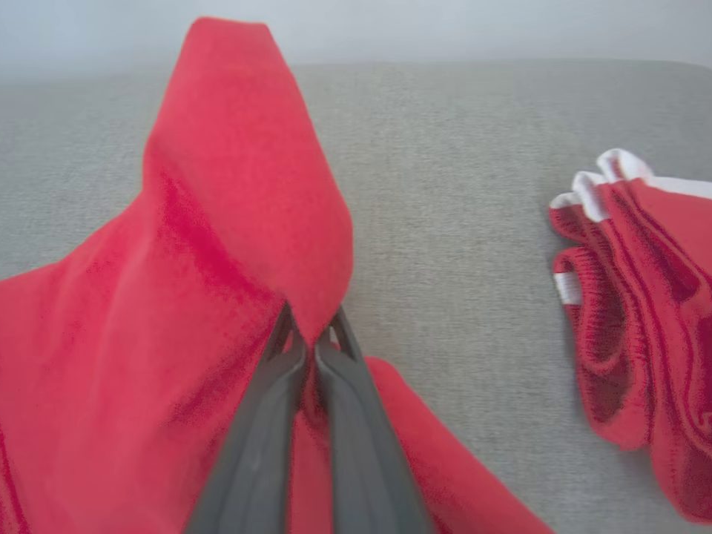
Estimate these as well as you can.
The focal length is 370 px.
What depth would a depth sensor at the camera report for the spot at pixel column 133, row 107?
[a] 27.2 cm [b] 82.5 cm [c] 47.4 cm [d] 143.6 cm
[a] 27.2 cm
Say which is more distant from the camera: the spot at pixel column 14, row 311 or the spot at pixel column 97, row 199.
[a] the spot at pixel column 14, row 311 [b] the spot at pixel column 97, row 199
[b] the spot at pixel column 97, row 199
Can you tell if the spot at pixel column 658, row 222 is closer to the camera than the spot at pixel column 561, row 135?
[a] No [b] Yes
[b] Yes
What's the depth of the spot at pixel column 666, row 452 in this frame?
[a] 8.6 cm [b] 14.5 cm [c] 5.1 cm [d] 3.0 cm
[b] 14.5 cm
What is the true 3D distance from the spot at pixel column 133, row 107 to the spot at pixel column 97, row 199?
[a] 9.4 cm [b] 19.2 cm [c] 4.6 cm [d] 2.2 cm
[a] 9.4 cm
